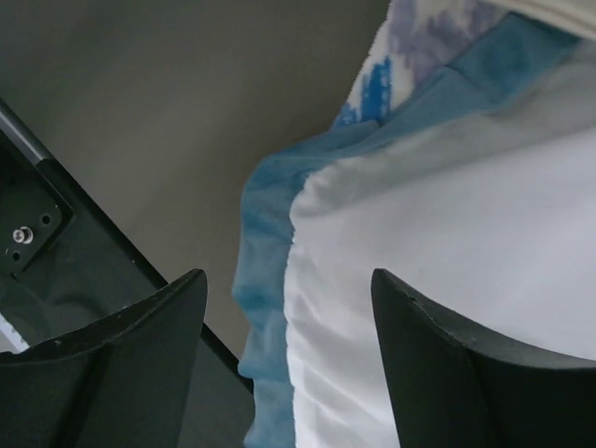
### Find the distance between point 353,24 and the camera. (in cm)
22.9cm

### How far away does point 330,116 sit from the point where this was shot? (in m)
0.235m

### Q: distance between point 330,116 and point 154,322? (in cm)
17.9cm

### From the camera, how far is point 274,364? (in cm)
24.9cm

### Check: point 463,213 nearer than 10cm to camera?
No

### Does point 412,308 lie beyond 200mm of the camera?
No

